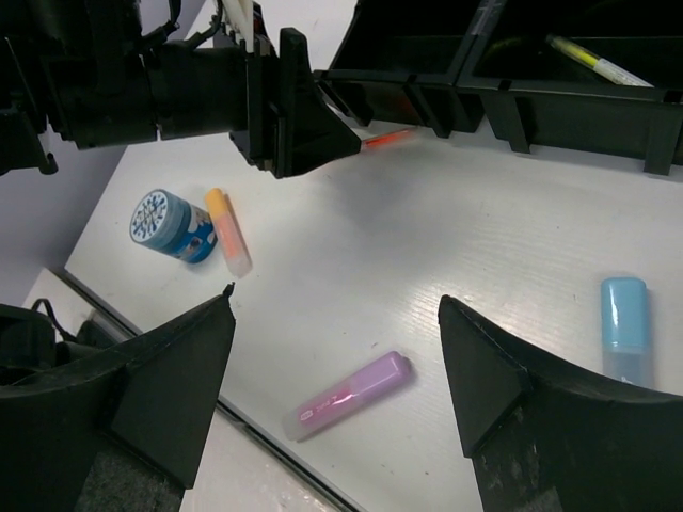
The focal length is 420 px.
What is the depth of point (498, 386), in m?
0.089
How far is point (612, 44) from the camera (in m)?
0.316
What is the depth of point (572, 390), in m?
0.069
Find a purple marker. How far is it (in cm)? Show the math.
Location: (385, 373)
Edge pixels: (338, 383), (355, 411)
Apparent size = √((355 − 338)² + (411 − 383)²) = 33 px
Actual size ≈ 2.4 cm
Distance from the camera = focal length × actual size ÷ apparent size = 420 × 2.4 ÷ 33 = 30.5 cm
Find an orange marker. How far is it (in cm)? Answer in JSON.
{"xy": [219, 207], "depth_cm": 47.1}
